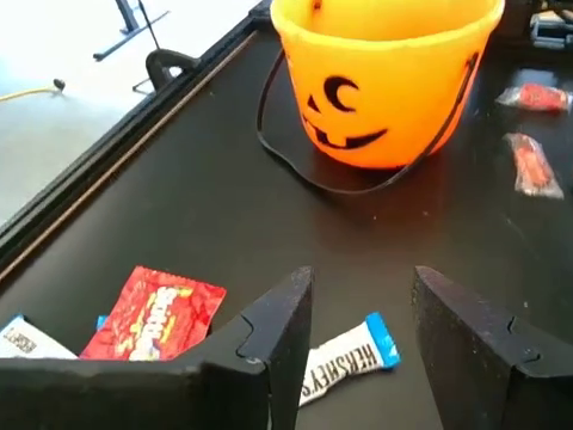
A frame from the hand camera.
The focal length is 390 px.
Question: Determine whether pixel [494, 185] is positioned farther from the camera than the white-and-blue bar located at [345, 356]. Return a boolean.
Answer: true

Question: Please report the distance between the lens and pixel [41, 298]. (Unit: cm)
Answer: 32.2 cm

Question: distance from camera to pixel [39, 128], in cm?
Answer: 211.2 cm

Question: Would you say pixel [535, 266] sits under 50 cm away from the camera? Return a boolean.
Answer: true

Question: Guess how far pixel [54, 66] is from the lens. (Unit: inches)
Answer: 101.5 in

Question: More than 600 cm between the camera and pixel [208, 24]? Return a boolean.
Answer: false

